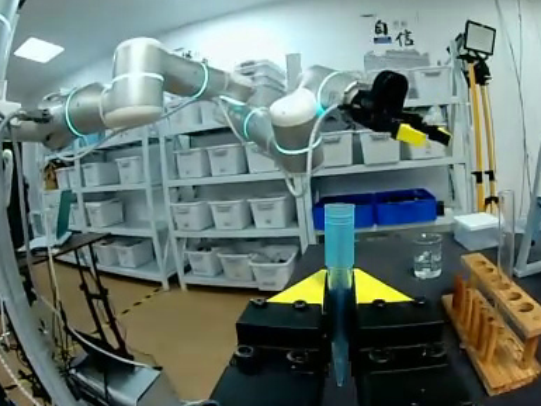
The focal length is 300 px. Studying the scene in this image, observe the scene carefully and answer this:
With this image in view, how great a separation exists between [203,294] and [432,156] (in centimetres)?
209.7

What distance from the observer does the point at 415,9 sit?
6.723 ft

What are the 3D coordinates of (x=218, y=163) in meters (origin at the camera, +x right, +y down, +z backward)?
(-0.417, -0.299, -2.313)

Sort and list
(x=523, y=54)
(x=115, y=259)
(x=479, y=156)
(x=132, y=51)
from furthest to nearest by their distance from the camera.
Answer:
(x=115, y=259)
(x=523, y=54)
(x=479, y=156)
(x=132, y=51)

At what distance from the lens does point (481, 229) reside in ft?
1.91

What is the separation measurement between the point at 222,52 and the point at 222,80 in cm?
232.8

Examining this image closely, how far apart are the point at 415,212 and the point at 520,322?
1.73 meters

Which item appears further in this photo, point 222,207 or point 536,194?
point 222,207

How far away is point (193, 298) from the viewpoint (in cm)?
233.9

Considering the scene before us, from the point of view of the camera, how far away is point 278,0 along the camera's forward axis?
2.44 metres

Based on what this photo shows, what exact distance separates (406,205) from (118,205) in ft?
9.50

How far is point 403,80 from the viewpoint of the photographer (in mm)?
455

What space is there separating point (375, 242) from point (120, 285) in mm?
2702

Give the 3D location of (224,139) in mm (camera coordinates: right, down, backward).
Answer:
(-444, -571, -2700)

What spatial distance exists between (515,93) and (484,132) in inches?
22.96

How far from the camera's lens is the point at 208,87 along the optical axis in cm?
68.0

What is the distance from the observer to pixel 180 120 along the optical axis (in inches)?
91.62

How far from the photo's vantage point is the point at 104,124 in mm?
563

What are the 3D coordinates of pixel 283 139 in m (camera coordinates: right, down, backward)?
(0.025, -0.130, -0.605)

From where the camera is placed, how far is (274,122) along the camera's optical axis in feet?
1.94

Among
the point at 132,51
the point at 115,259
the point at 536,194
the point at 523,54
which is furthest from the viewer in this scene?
the point at 115,259

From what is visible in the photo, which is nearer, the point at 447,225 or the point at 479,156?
the point at 479,156

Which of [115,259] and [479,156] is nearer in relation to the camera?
[479,156]
